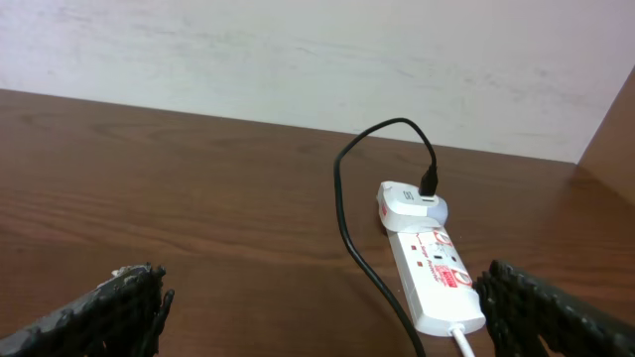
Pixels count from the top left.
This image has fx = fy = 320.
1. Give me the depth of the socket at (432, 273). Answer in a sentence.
In this image, the depth of the socket at (432, 273) is roughly 29.7 cm.
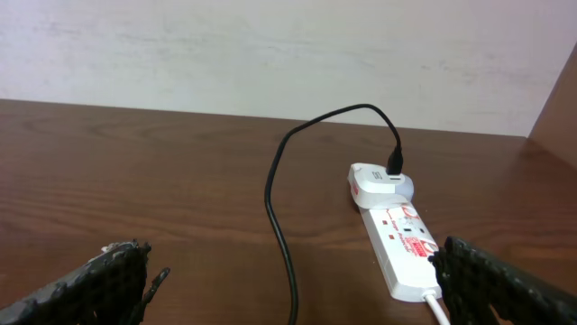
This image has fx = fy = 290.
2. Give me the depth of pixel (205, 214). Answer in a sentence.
In this image, the depth of pixel (205, 214) is roughly 35.5 cm.
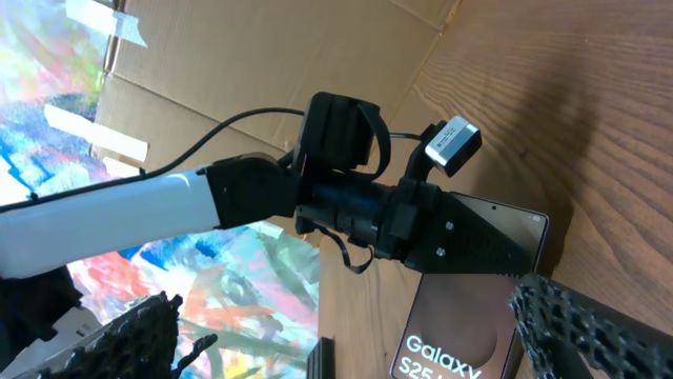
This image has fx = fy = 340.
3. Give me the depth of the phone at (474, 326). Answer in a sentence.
In this image, the depth of the phone at (474, 326) is roughly 25.7 cm.
